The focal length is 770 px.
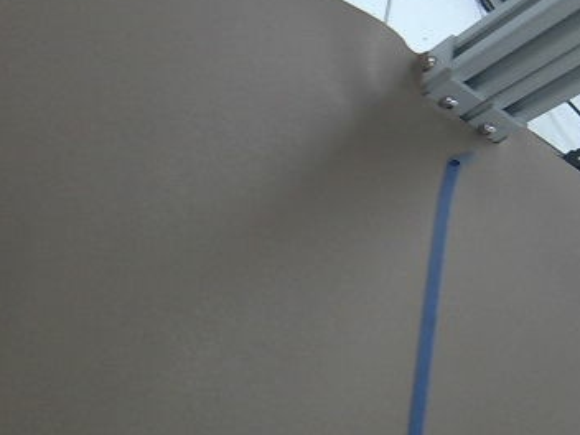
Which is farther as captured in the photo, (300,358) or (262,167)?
(262,167)

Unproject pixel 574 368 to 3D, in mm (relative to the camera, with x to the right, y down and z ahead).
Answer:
(168, 89, 453)

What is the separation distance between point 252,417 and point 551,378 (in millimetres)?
205

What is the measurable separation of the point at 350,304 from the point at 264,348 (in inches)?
2.25

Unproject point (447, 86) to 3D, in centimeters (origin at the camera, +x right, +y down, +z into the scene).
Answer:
(8.9, -7.4, 43.9)

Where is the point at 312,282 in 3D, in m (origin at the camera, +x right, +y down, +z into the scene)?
(0.011, 0.031, 0.362)

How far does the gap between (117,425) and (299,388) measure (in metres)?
0.087

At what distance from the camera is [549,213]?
0.491m

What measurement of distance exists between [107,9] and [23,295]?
14.1 centimetres

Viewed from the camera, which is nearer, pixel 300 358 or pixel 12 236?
pixel 12 236

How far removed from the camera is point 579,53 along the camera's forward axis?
0.401 meters

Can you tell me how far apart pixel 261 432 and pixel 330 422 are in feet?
0.122

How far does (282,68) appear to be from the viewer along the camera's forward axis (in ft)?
1.309

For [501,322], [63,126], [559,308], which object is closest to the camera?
[63,126]

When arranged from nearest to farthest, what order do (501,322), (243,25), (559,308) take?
1. (243,25)
2. (501,322)
3. (559,308)

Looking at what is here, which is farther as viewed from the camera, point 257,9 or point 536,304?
point 536,304

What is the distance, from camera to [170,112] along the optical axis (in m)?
0.349

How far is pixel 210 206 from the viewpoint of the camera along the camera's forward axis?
34.4cm

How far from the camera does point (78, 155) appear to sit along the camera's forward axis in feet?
1.032

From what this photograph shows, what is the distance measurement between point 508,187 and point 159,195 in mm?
239

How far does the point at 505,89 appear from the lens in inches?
17.15

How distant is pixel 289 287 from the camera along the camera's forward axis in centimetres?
35.3

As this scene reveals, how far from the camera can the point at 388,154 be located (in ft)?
1.386
